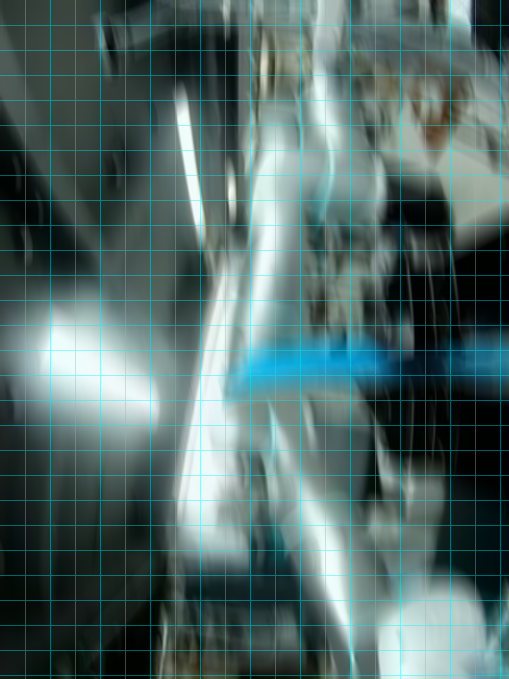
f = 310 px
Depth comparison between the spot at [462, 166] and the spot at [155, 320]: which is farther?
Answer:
The spot at [155, 320]
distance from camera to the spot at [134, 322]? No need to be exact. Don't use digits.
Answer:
Eleven feet
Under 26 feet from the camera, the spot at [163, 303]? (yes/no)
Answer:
Yes
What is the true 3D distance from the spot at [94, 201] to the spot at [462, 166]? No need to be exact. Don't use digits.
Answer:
Ten feet
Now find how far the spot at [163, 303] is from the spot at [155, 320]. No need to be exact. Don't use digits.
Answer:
One foot
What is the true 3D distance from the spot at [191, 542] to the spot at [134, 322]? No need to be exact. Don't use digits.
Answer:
Thirteen feet
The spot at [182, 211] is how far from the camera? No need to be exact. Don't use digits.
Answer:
Fourteen feet
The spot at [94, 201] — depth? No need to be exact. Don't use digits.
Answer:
Eight feet
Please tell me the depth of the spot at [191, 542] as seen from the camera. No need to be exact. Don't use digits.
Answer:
Fourteen feet
